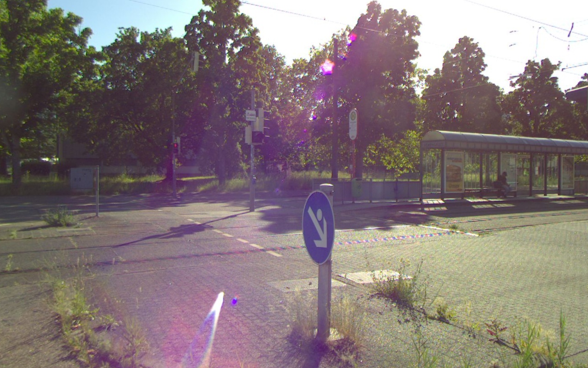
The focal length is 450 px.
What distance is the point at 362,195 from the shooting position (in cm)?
1817

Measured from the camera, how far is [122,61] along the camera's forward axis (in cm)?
3187

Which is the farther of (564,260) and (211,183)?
(211,183)

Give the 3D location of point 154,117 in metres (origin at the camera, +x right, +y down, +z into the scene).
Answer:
(-8.88, -4.05, 28.24)

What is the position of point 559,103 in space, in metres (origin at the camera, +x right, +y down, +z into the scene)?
(26.41, -7.72, 44.65)

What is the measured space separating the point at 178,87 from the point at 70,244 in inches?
796

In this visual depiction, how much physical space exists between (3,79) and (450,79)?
33.4 metres

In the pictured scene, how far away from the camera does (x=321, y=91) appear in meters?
39.9

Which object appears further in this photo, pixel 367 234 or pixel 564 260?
pixel 367 234

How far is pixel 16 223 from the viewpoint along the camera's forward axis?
10.6 m

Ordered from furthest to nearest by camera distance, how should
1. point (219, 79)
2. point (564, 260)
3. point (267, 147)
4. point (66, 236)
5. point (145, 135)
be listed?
1. point (267, 147)
2. point (145, 135)
3. point (219, 79)
4. point (66, 236)
5. point (564, 260)

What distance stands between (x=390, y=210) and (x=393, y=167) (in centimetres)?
3612

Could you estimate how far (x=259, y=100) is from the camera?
2699 centimetres

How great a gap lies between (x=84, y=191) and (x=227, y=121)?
10.0m

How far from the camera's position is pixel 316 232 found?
12.1 feet

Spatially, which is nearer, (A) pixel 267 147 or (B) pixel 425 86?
(B) pixel 425 86

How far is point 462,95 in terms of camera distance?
127 feet

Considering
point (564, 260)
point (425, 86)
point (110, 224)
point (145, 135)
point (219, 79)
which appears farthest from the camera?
point (425, 86)

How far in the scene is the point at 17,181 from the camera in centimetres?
2384

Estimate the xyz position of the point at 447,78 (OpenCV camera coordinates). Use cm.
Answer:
(1389, -921, 4041)

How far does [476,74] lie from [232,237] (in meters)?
36.1

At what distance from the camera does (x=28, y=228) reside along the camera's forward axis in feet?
32.4

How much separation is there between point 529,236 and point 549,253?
181cm
